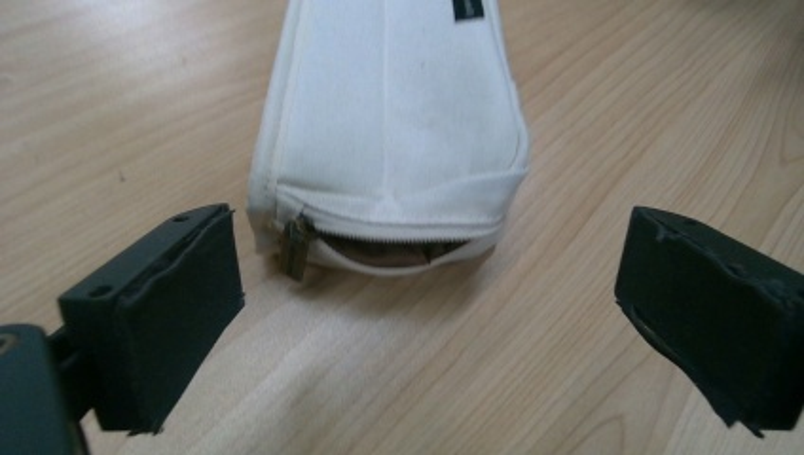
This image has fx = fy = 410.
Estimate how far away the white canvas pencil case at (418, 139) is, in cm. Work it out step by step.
Actual span ≈ 9.3 cm
Edges: (258, 139), (528, 139)
Span in the image = 528 − 258 = 270 px
Depth = focal length × actual span / span in the image = 410 × 9.3 / 270 = 14.1 cm
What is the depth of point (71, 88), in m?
0.202
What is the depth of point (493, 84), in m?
0.153
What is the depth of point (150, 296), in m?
0.067
